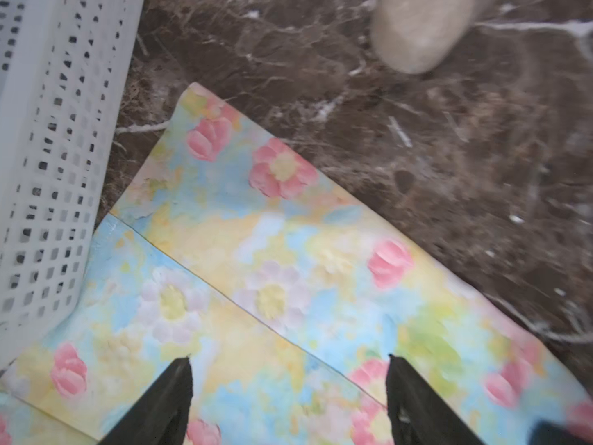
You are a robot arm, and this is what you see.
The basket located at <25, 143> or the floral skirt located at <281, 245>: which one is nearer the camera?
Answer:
basket
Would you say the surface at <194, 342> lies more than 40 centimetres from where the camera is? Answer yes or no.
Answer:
No.
